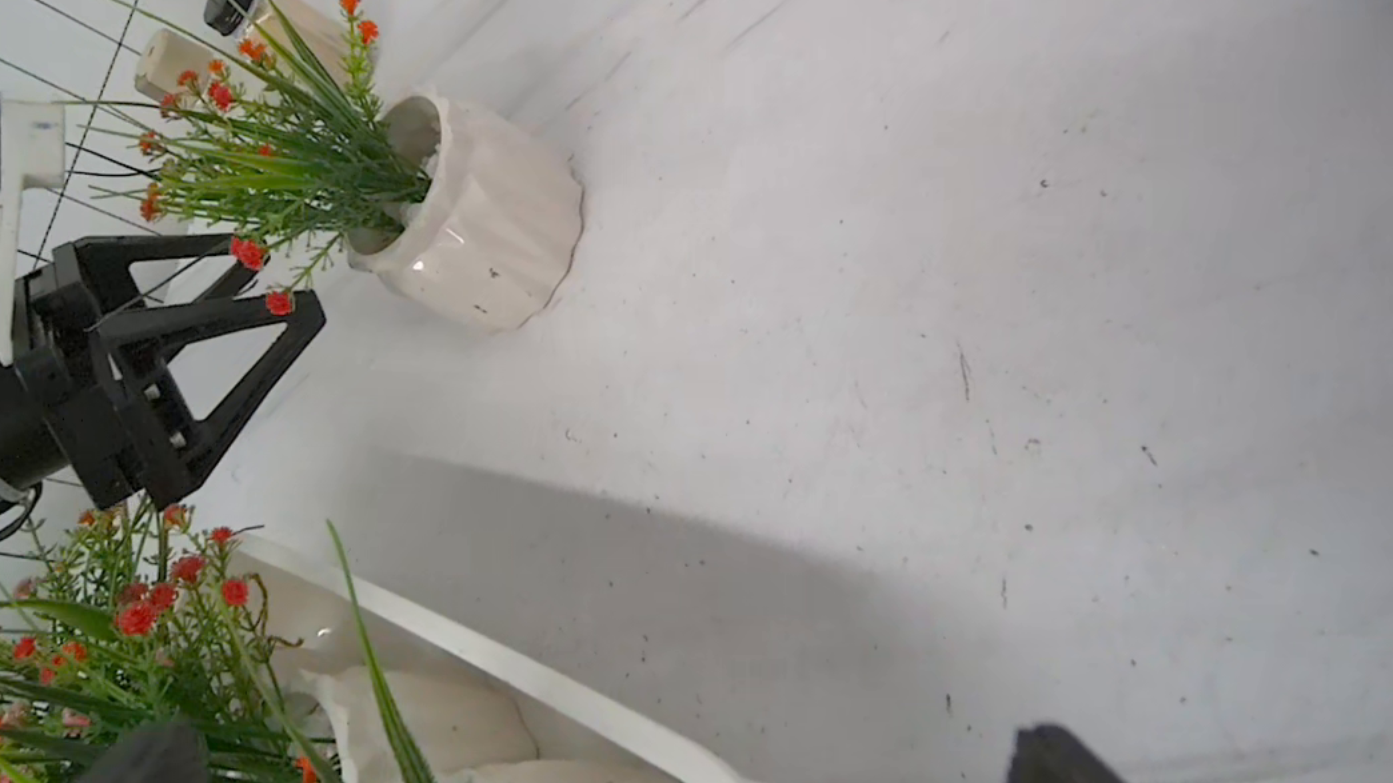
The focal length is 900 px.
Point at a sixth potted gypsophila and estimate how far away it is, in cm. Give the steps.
Location: (424, 187)
Edges: (167, 90), (580, 213)
Apparent size = √((580 − 167)² + (213 − 90)²) = 431 px
Actual size ≈ 17.9 cm
Distance = focal length × actual size ÷ apparent size = 900 × 17.9 ÷ 431 = 37.4 cm
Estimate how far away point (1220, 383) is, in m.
0.224
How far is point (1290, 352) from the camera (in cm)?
21.6
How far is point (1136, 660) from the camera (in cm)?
21.6
